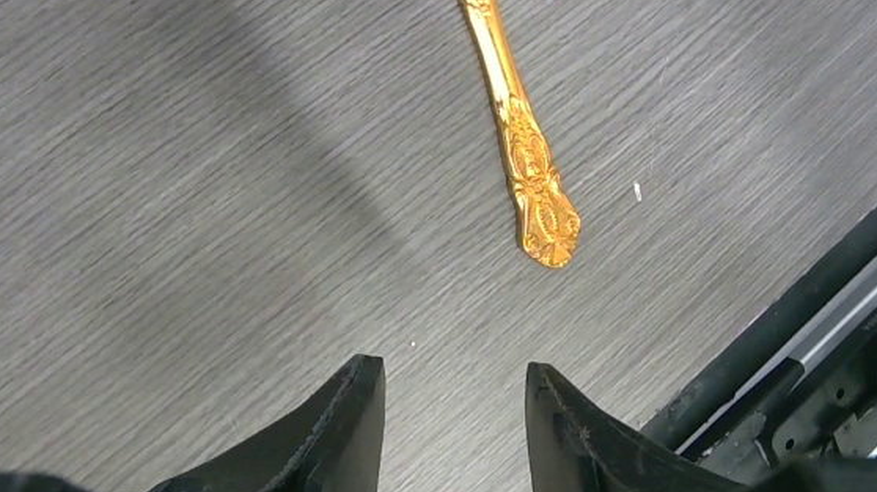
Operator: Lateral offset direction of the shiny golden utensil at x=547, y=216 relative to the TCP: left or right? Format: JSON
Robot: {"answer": "right"}
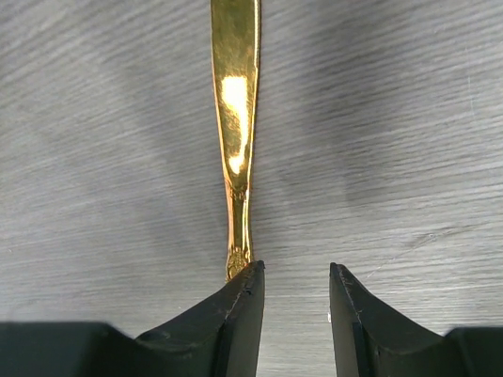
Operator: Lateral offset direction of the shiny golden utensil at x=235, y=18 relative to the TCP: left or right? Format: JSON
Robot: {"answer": "left"}
